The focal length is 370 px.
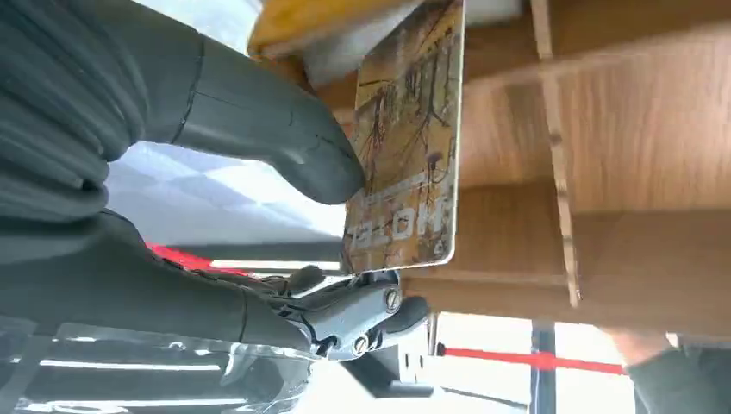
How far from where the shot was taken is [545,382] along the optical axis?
2.648 m

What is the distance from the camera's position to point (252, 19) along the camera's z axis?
6.99 inches

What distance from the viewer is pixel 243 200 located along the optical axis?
101.33 inches

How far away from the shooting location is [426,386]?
125.3 cm

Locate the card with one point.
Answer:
(405,147)

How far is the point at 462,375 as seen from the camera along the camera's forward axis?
3.026 m

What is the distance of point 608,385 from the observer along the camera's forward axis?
2543 millimetres

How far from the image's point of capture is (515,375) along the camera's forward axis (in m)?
2.908
